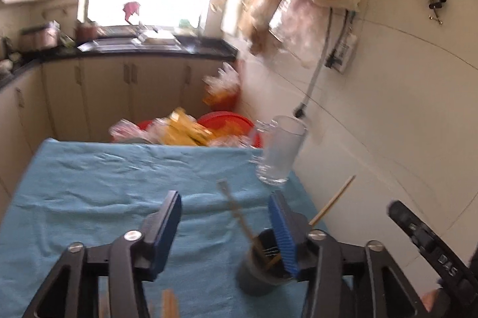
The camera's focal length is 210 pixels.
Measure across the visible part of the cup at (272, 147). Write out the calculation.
True size ≈ 16.6 cm
Opposite edges: (259, 179), (286, 116)
Size in the image = √((286 - 259)² + (179 - 116)²) = 69 px
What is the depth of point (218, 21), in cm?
156.7
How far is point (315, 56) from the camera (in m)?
0.550
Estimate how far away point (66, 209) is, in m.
0.297
